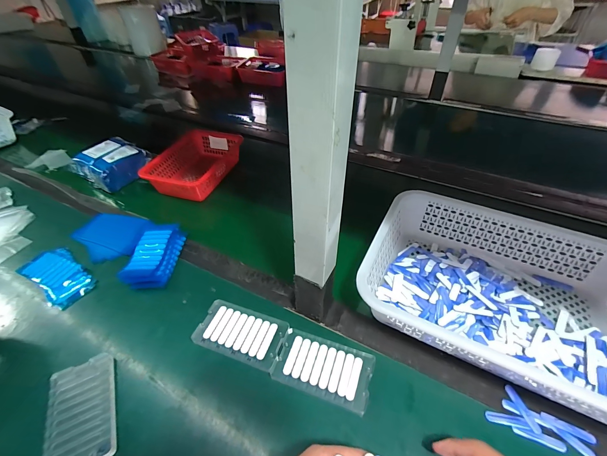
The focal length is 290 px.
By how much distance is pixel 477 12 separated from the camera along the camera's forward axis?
164.7 centimetres

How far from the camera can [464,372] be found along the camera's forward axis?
0.374m

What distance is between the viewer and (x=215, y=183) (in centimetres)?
66.3

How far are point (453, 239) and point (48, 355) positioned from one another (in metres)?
0.666

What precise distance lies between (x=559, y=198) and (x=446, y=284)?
418mm

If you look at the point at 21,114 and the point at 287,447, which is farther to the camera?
the point at 21,114

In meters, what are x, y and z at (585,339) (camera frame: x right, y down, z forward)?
(0.388, 0.153, 0.400)

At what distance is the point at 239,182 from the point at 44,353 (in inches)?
17.95

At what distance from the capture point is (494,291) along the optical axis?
443 mm

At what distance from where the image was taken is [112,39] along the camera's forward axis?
1.832m

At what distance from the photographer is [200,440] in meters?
0.324

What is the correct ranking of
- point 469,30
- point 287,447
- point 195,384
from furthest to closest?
point 469,30, point 195,384, point 287,447

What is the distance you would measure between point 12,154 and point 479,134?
244.7 cm

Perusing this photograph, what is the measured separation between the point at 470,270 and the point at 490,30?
188.3 centimetres

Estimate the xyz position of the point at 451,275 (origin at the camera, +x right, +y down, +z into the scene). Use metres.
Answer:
(0.237, 0.076, 0.464)

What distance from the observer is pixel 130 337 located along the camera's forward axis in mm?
417

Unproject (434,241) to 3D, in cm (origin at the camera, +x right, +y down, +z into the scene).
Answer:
(24.4, 2.5, 54.0)

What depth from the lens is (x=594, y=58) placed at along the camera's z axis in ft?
3.902

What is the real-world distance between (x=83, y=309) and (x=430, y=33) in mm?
2205

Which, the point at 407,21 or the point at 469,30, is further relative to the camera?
the point at 469,30

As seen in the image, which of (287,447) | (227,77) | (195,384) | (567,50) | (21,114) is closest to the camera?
(287,447)

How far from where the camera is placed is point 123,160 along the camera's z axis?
2.238 ft

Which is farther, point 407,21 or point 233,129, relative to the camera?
point 407,21
